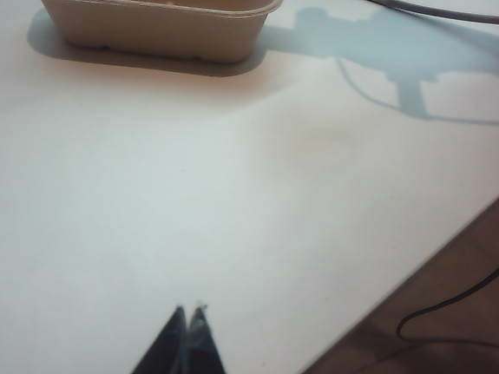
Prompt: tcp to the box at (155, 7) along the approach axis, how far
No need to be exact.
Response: 22 centimetres

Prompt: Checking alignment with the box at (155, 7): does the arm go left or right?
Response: left

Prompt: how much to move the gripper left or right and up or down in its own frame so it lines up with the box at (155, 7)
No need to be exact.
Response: left 4 centimetres; up 4 centimetres

